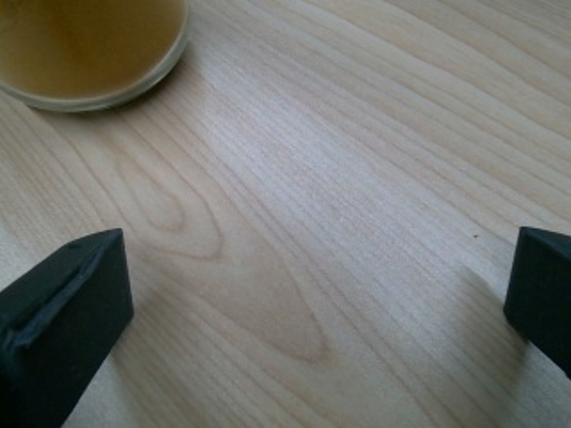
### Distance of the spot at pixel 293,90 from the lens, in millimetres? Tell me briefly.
The spot at pixel 293,90 lies at roughly 153 mm from the camera.

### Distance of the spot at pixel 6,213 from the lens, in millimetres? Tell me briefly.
The spot at pixel 6,213 lies at roughly 128 mm from the camera.

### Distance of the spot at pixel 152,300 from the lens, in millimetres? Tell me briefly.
The spot at pixel 152,300 lies at roughly 115 mm from the camera.

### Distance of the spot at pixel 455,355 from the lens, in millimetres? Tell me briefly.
The spot at pixel 455,355 lies at roughly 110 mm from the camera.

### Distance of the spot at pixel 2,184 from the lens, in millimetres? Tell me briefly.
The spot at pixel 2,184 lies at roughly 133 mm from the camera.

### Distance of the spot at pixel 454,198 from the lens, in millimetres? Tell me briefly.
The spot at pixel 454,198 lies at roughly 132 mm from the camera.

